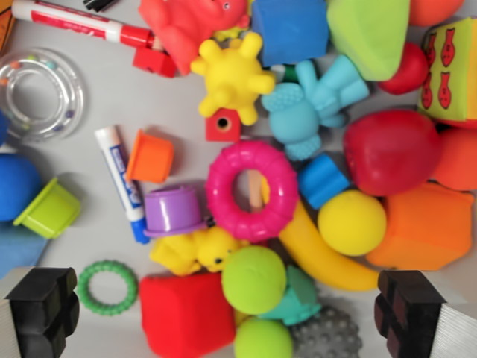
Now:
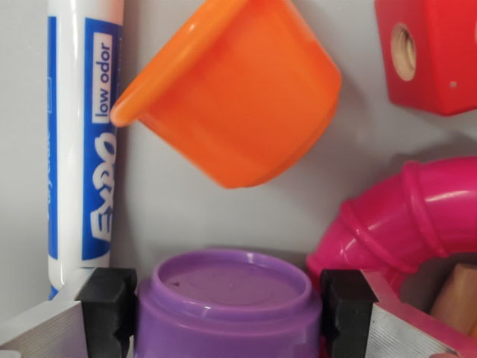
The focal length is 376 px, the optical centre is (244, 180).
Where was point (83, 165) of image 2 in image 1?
[123, 184]
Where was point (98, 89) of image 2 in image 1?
[119, 163]
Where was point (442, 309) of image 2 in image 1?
[250, 187]
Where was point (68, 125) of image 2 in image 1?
[116, 175]
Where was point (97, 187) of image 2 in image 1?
[129, 188]
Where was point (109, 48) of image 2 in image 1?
[118, 152]
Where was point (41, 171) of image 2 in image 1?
[113, 192]
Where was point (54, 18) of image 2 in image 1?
[102, 151]
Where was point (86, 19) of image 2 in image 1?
[110, 148]
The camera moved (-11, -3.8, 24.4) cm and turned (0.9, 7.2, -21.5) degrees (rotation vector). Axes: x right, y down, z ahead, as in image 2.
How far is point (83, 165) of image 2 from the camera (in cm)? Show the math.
In image 1: (123, 184)
Lens distortion: small
With the camera's turn undone = (123, 184) rotated by (-0.9, -7.2, 21.5) degrees = (76, 134)
Disparity in y = 134 - 165 = -31 px
Pixels from centre = 134 - 180 = -46 px
Depth = (focal length * move down - pixels from centre * move ahead) / disparity = (376 * (-3.8) - (-46) * 24.4) / (-31) = (-1428.8 - (-1122.4)) / (-31) = -306.4 / (-31) = 9.9 cm
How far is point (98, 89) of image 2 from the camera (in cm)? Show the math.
In image 1: (119, 163)
Lens distortion: small
With the camera's turn undone = (119, 163) rotated by (-0.9, -7.2, 21.5) degrees = (80, 112)
Disparity in y = 112 - 89 = 23 px
Pixels from centre = 112 - 180 = -68 px
Depth = (focal length * move down - pixels from centre * move ahead) / disparity = (376 * (-3.8) - (-68) * 24.4) / 23 = (-1428.8 - (-1659.2)) / 23 = 230.4 / 23 = 10.0 cm
